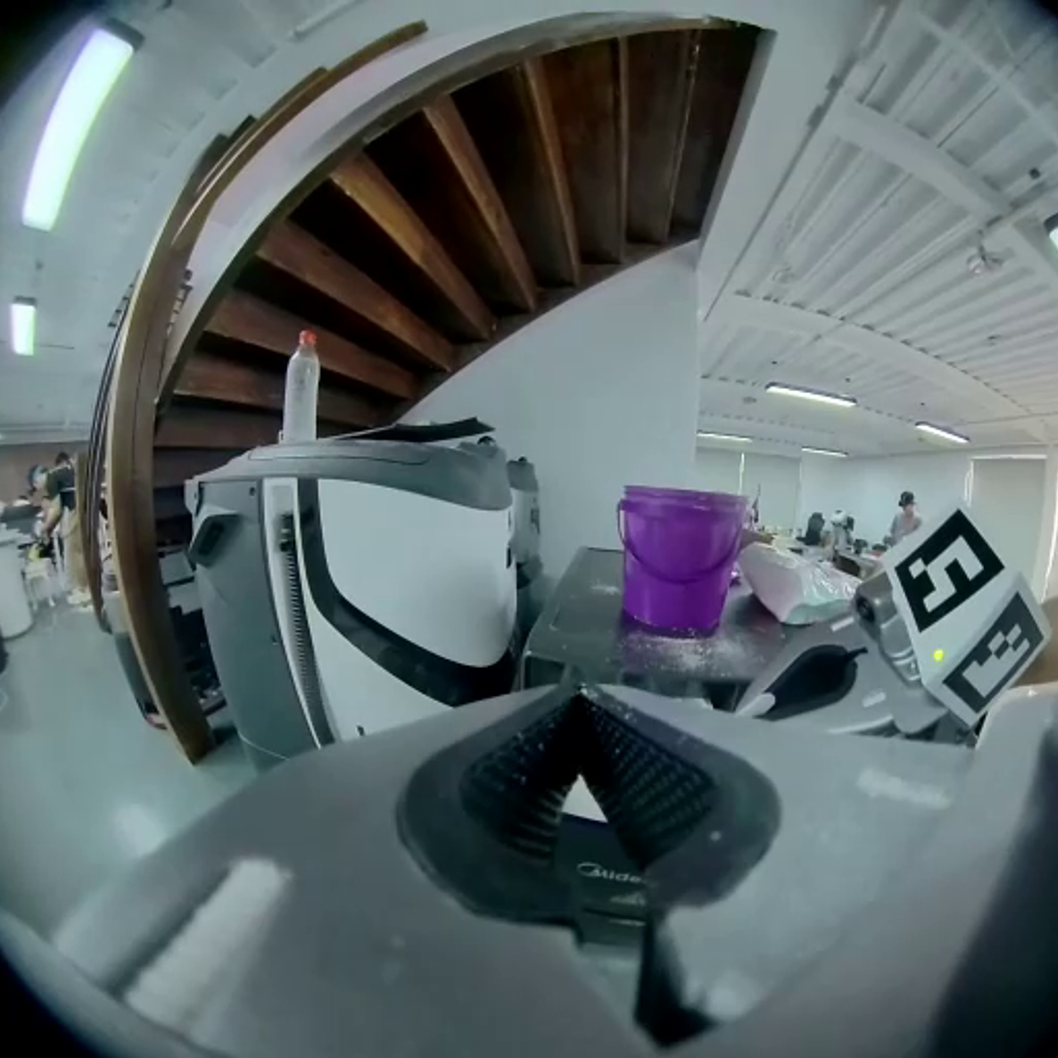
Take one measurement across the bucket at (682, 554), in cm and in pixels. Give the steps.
True span ≈ 13.4 cm
Opposite edges: (625, 561), (736, 561)
Span in pixels = 736 - 625 = 111 px
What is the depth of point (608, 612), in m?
0.39
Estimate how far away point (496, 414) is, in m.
1.59
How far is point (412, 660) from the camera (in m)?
0.45
